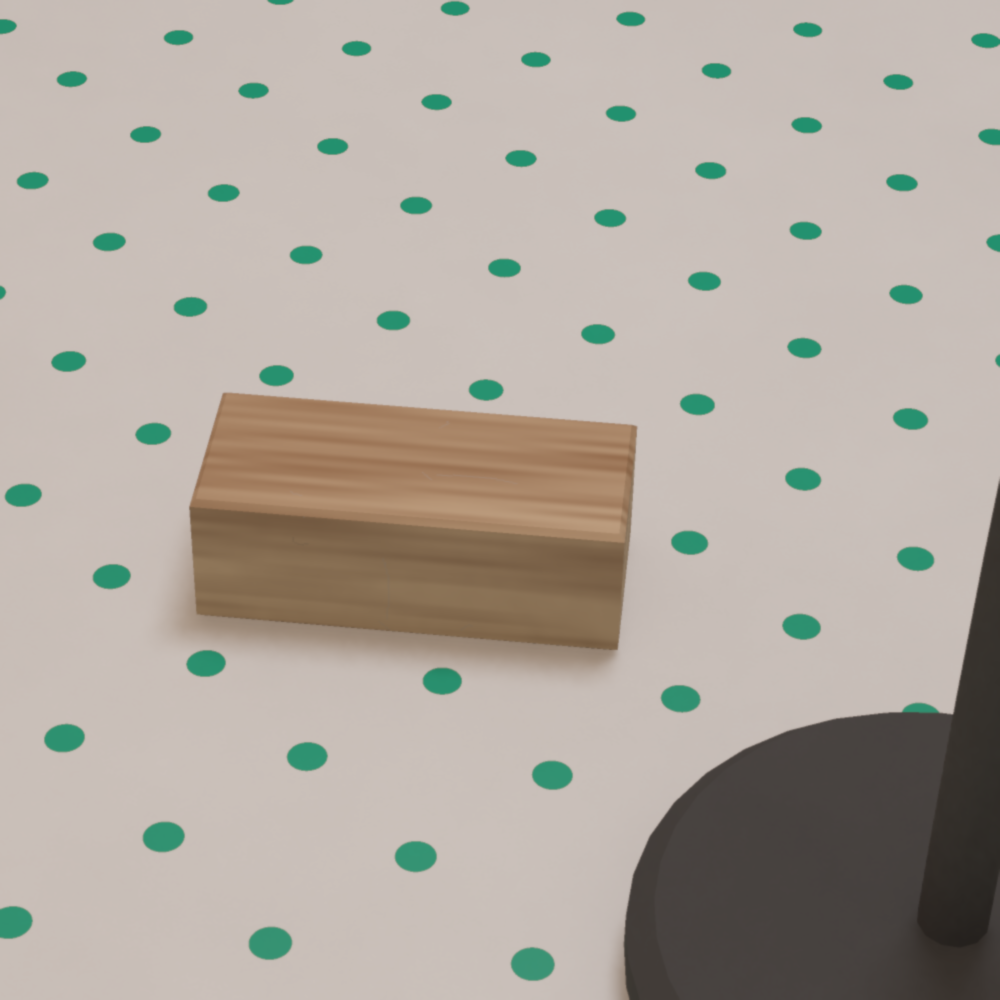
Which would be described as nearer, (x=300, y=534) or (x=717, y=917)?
(x=717, y=917)

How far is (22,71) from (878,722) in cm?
33.4

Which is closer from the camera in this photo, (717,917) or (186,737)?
(717,917)

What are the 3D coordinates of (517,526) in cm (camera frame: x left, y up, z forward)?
(-0.4, -0.5, 57.6)

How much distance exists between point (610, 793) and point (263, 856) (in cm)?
7.0

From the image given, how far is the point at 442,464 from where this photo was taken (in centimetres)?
59.1

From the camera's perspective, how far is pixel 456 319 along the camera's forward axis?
0.68 meters

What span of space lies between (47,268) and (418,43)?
0.462ft

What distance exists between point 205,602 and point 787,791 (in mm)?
135

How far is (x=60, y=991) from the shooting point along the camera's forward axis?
522mm

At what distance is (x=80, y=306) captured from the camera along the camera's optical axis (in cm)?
68.5

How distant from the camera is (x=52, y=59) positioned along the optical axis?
772 mm

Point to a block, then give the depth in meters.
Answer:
(414, 520), 0.578 meters

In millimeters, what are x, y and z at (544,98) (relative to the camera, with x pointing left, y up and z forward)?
(-12, 108, 761)

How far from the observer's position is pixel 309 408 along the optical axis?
604mm

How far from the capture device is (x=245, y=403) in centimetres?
60.5

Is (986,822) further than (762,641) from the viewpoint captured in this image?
No

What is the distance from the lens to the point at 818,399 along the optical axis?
0.66 m
